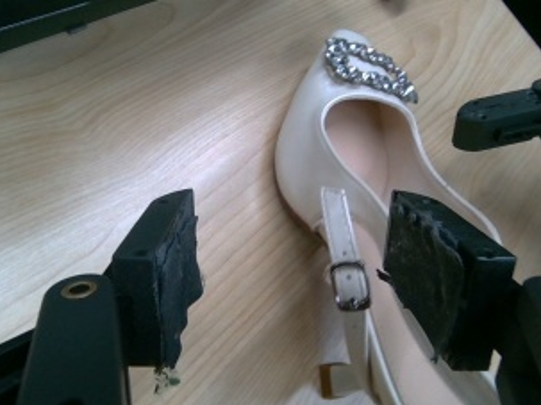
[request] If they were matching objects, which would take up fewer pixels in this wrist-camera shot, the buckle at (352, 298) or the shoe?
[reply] The shoe
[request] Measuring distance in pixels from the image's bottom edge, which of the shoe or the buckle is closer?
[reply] The buckle
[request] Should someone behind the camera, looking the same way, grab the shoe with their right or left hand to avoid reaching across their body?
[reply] Right
